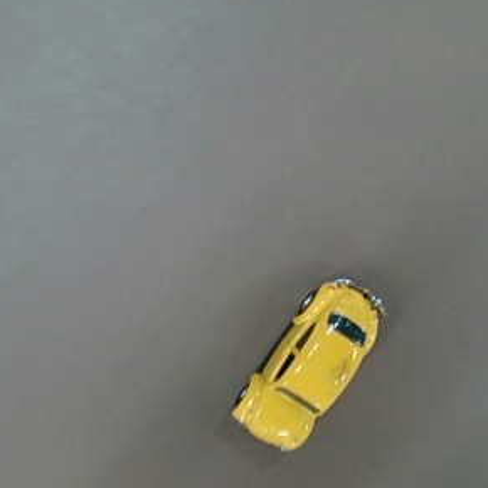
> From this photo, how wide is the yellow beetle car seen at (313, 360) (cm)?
It measures about 4.7 cm.
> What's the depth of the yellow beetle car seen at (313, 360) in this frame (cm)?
Roughly 36.6 cm from the viewpoint.
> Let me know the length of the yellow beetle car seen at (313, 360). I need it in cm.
About 10.7 cm.
